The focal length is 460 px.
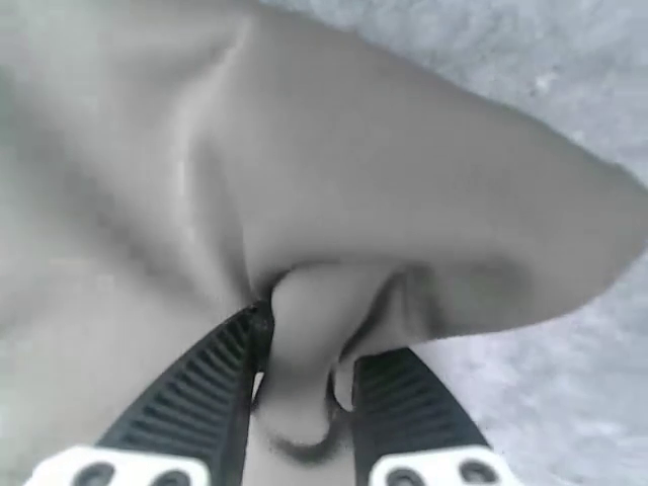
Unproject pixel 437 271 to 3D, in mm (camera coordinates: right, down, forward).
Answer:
(31, 8, 135)

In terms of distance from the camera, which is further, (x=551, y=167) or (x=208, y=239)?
(x=208, y=239)

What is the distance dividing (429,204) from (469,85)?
3.2cm

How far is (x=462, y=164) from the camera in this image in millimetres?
124

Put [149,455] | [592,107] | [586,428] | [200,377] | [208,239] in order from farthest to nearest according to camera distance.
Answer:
[586,428], [208,239], [592,107], [200,377], [149,455]

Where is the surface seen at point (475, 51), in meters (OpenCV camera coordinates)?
(0.036, -0.049, 0.116)

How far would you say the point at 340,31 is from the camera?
0.115 meters

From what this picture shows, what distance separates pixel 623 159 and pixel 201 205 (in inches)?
4.78

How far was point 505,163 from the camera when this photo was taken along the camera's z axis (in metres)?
0.123

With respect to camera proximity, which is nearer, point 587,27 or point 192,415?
point 192,415

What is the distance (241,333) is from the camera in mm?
115

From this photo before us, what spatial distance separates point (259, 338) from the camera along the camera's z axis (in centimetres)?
11.8

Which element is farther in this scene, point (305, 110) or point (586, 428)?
point (586, 428)

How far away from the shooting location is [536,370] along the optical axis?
6.40 inches

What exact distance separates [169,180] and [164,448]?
82 millimetres

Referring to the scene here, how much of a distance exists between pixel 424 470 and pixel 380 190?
0.073 meters

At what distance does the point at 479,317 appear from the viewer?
143 mm

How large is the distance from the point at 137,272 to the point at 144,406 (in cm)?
7.3

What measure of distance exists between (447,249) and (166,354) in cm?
10.4

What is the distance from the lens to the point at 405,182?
0.126 m

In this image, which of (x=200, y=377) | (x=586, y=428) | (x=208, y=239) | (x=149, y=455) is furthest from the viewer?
(x=586, y=428)

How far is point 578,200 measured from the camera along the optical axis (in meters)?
0.126

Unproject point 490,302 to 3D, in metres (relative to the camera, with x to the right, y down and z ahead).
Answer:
(0.048, 0.018, 0.141)
